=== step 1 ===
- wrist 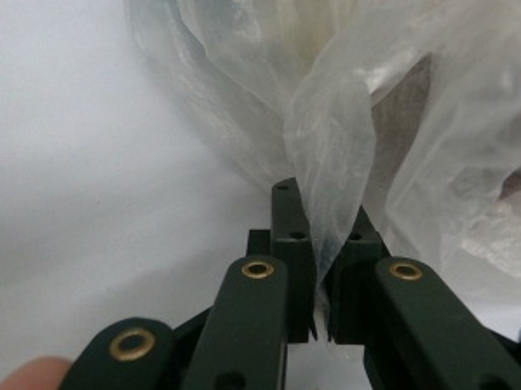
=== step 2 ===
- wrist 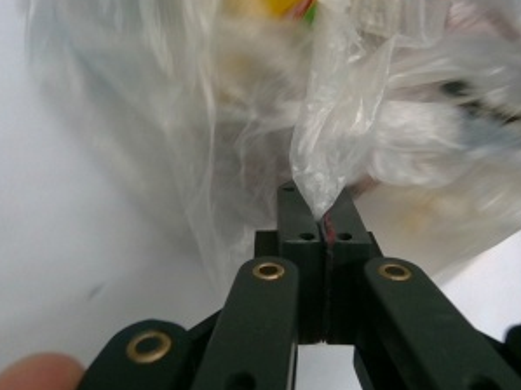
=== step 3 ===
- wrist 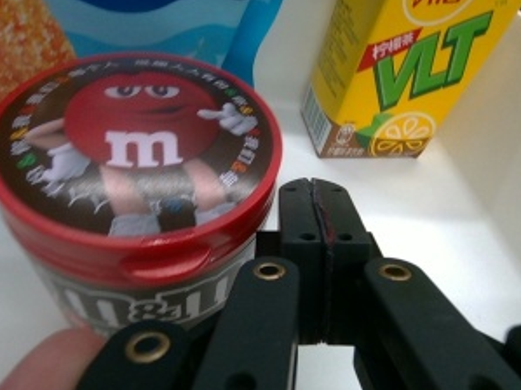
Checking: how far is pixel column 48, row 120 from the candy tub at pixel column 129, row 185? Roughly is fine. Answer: Close to 21 mm.
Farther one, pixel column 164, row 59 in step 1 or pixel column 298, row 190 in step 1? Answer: Farther: pixel column 164, row 59 in step 1
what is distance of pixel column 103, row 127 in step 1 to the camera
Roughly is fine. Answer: Looks like 117 mm.
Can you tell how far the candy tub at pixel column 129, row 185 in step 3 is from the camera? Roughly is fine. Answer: It's 87 mm away.
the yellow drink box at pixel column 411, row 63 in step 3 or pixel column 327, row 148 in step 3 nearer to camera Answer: I'd say the yellow drink box at pixel column 411, row 63 in step 3.
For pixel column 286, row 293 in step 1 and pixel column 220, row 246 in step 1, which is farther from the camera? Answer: Looks like pixel column 220, row 246 in step 1.
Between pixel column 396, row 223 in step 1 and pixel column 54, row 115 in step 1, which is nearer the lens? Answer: Pixel column 396, row 223 in step 1 is nearer.
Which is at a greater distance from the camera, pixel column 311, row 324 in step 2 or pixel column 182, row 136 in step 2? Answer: Probably pixel column 182, row 136 in step 2.
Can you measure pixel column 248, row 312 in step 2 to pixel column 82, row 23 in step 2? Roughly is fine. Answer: Approximately 144 mm.
